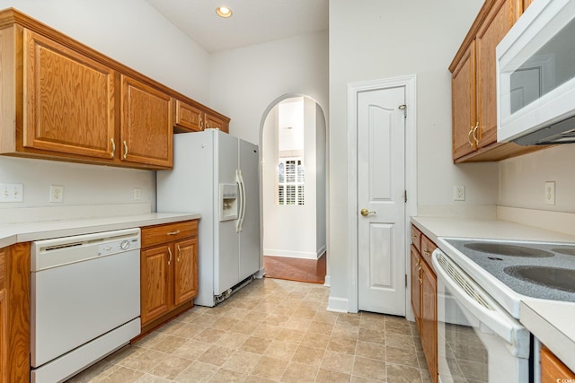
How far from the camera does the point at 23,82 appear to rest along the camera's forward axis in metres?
1.53

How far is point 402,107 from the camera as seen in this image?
7.67ft

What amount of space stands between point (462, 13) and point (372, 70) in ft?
2.61

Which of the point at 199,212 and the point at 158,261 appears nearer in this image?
the point at 158,261

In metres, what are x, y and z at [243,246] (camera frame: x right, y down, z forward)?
(-0.50, 0.63, 3.06)

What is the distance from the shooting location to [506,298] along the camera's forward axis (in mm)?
602

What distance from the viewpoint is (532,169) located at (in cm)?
167

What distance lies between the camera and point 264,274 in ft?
11.9

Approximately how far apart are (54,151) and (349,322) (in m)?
2.53

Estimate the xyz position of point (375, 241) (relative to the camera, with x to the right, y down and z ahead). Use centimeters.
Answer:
(81, 46, 242)

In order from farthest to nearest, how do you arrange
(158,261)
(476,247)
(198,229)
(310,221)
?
(310,221) > (198,229) > (158,261) > (476,247)

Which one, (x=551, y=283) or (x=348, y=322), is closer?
(x=551, y=283)

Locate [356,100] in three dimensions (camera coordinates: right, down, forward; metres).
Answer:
(0.64, -0.85, 2.46)

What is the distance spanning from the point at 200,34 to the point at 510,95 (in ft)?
11.2

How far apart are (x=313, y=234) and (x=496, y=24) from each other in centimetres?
371

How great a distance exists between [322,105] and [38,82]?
259 cm

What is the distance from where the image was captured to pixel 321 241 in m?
4.74

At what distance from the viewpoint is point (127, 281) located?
1.85 meters

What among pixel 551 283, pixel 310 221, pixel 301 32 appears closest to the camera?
pixel 551 283

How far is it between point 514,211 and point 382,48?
1702 millimetres

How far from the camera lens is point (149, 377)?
63.2 inches

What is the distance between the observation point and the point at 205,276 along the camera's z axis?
8.60 ft

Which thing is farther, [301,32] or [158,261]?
[301,32]
